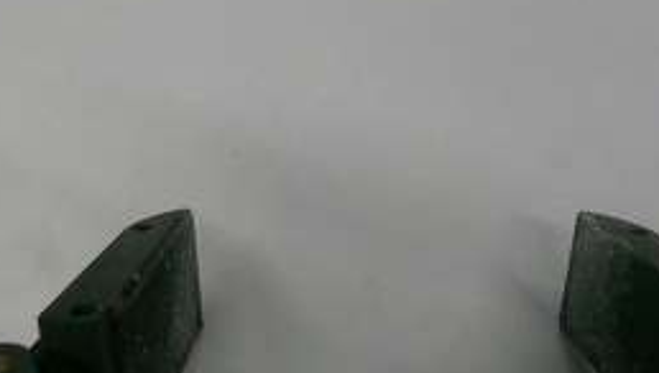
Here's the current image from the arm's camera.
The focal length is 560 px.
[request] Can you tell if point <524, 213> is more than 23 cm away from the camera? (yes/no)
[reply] No.
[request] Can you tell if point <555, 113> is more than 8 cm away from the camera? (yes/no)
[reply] Yes.
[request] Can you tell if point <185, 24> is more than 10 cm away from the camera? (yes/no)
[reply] Yes.
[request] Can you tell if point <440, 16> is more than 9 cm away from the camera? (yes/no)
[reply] Yes.
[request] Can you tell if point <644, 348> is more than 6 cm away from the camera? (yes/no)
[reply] Yes.
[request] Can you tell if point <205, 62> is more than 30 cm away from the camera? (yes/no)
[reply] No.
